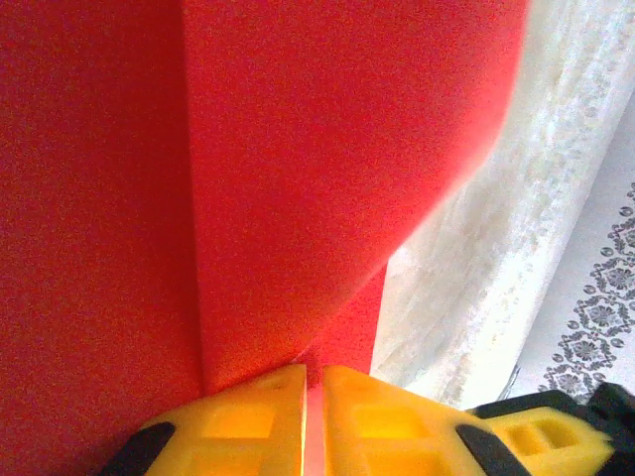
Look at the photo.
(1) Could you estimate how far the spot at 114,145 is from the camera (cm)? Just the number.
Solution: 5
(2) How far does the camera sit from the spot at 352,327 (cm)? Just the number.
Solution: 11
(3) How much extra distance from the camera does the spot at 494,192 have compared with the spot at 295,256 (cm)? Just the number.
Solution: 9
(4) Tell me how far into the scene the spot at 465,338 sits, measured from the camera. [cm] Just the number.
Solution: 24
